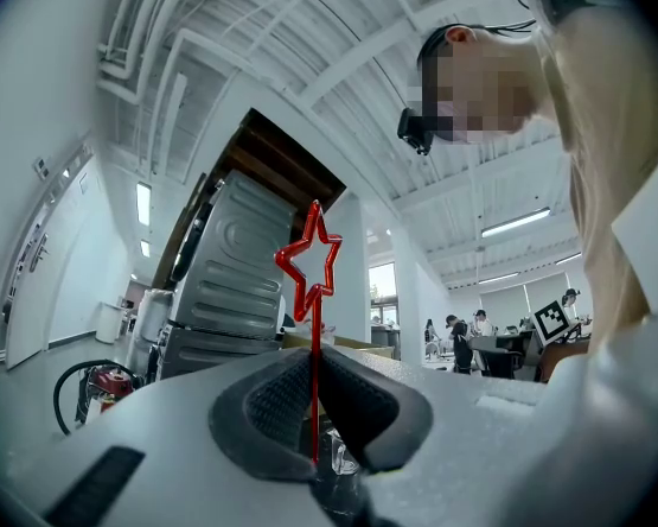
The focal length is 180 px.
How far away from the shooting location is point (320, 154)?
1.485 meters

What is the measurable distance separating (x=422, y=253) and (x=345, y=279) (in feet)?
7.870

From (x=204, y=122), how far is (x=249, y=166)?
1.909 feet

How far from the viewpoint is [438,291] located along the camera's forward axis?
4112 millimetres

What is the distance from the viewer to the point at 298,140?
134.7 cm

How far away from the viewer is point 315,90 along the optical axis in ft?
3.265

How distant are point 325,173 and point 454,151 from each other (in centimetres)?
146.5

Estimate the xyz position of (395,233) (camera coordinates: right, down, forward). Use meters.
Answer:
(0.961, -0.431, 2.497)

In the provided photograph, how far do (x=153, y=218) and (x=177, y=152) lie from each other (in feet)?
6.120

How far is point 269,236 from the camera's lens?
0.962m

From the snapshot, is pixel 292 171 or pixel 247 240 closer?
pixel 247 240

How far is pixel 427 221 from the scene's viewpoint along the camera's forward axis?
105.08 inches

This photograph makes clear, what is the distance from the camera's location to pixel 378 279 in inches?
197.29

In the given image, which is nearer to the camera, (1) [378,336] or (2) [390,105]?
(2) [390,105]

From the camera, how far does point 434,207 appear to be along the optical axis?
235.9 centimetres

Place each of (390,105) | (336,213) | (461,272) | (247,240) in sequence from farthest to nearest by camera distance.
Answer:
(461,272), (336,213), (390,105), (247,240)

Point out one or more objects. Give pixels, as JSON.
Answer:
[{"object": "star stick", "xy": [315, 354]}]

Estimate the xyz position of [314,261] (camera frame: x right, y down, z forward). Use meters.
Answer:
(-0.168, -0.020, 2.112)
